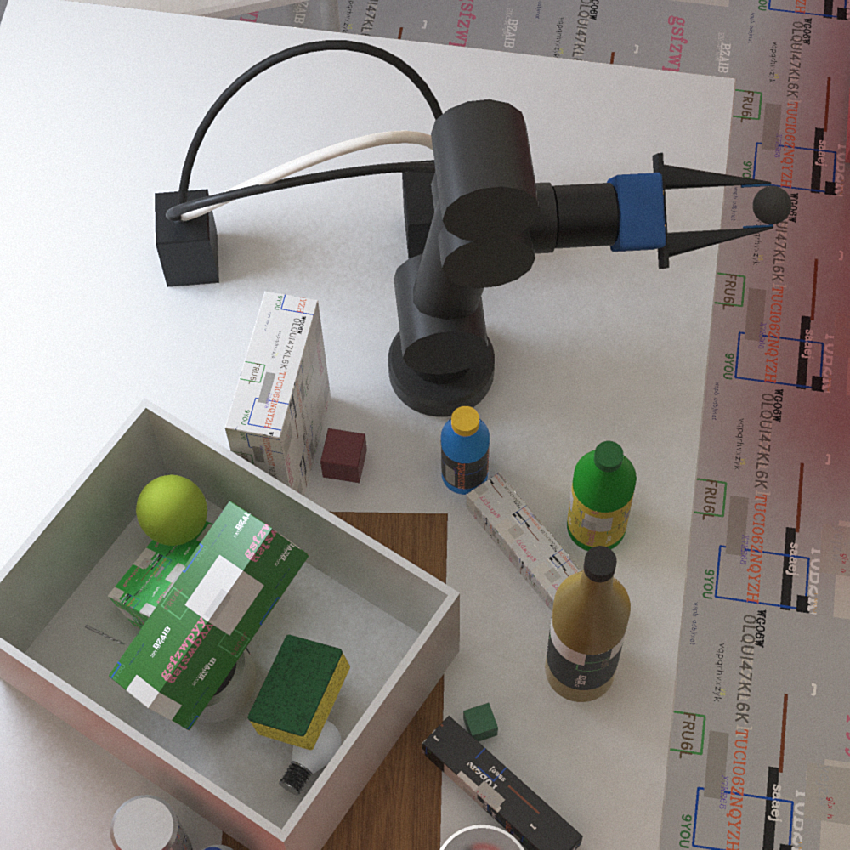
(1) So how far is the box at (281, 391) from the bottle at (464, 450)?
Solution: 0.22 meters
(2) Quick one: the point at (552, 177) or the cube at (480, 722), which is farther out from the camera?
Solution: the point at (552, 177)
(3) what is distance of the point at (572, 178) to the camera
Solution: 2.20 meters
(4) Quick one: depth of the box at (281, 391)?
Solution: 1.83 meters
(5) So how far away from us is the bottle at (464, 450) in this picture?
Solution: 1.92 meters
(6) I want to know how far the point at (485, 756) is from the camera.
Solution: 1.83 meters
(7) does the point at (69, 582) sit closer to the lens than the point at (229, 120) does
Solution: yes
